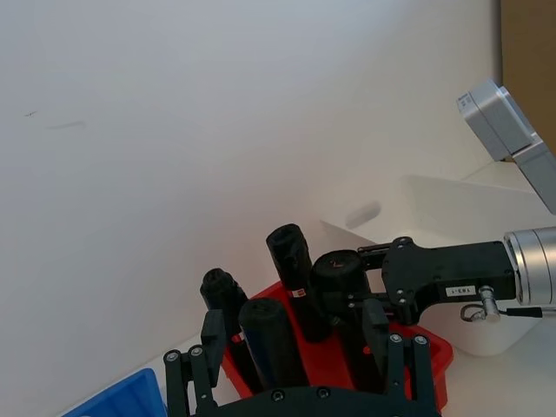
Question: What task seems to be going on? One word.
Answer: Grasping

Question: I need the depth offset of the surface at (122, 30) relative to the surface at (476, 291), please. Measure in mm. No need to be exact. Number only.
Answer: 169

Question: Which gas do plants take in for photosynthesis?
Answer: Carbon dioxide

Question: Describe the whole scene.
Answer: A black robot gripper reaches in from the bottom over a red container holding several dark cylindrical objects. Another black gripper on a silver arm comes in from the right and seems to be at one of the cylinders. Around them are a pale surface, a white bin and part of a blue container.

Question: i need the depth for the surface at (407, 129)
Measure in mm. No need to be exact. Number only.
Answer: 687

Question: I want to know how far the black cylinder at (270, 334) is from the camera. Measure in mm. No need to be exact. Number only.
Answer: 276

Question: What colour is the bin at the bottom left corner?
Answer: Bright blue

